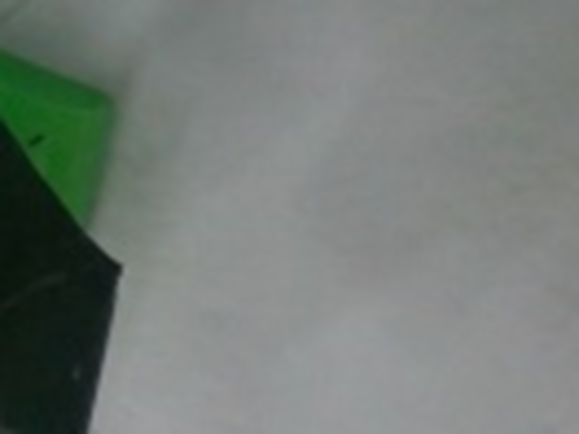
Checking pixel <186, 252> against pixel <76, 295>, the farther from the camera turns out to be pixel <186, 252>.
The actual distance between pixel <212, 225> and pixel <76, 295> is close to 28 millimetres.
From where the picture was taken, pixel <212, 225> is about 132 millimetres away.
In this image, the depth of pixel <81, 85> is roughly 127 millimetres.
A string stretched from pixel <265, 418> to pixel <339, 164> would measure 40 millimetres.
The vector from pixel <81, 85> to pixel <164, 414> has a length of 47 millimetres.
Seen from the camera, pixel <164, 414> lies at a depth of 143 millimetres.
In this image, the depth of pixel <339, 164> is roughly 126 millimetres.
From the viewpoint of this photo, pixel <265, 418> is 140 millimetres away.
